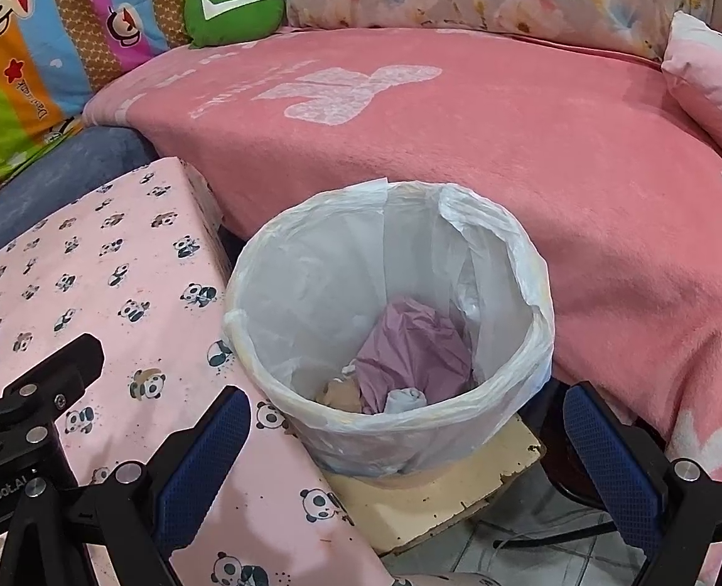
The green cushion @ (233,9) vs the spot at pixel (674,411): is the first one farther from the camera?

yes

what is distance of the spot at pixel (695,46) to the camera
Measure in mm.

The depth is 310mm.

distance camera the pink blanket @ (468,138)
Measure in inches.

It's about 15.0in away.

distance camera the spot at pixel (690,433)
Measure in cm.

Around 24.1cm.

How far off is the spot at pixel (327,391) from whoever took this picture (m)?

Roughly 0.445m.

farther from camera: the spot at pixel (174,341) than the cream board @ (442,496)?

no

